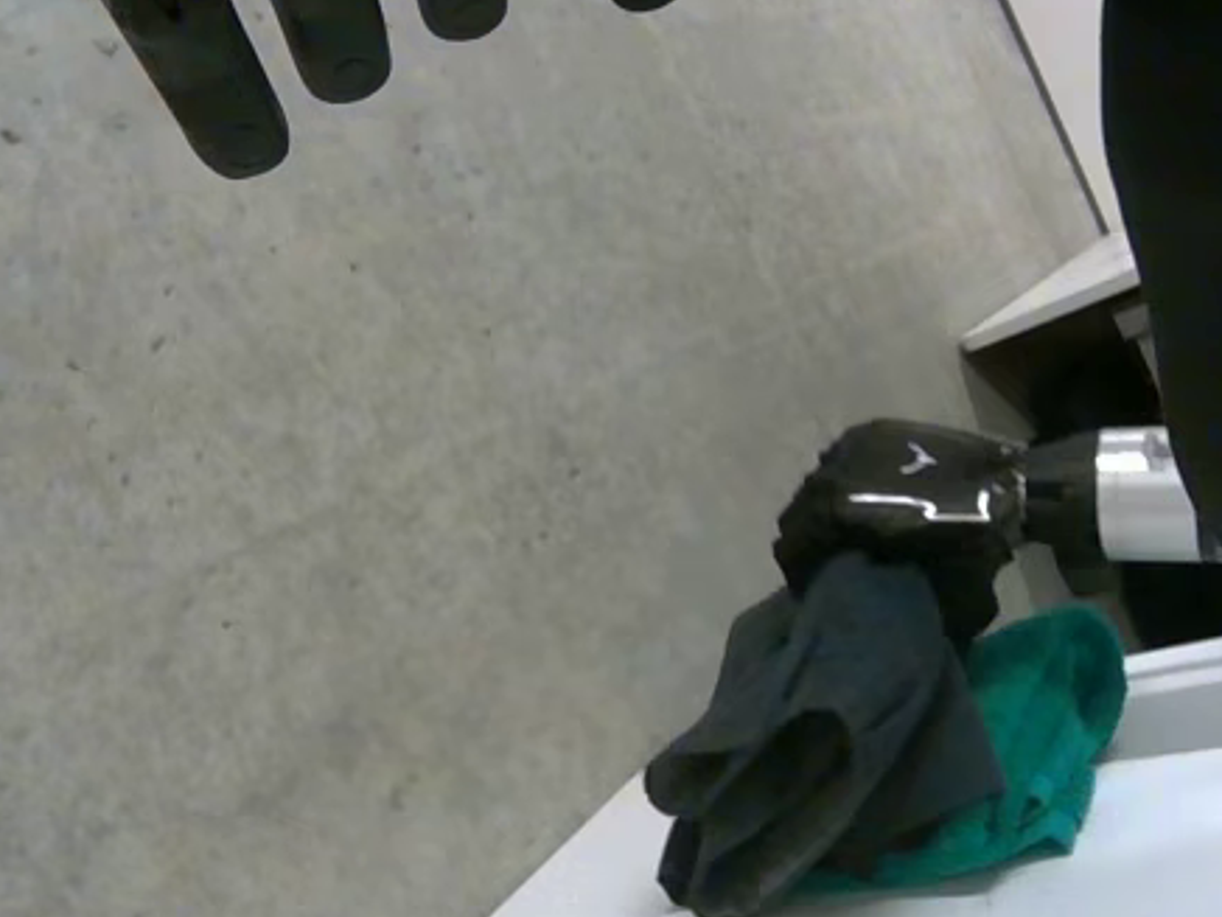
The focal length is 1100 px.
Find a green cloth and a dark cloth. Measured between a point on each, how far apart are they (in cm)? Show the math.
Green cloth: pixel (1046, 677), depth ≈ 56.1 cm
Dark cloth: pixel (833, 747), depth ≈ 51.7 cm
Offset across the image ≈ 11.8 cm
Depth offset = 56.1 − 51.7 = 4.4 cm
Distance = √(offset across the image² + depth offset²) = √(11.8² + 4.4²) = 12.6 cm
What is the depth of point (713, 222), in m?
1.27
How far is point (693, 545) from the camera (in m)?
1.06
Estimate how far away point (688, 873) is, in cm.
59.0
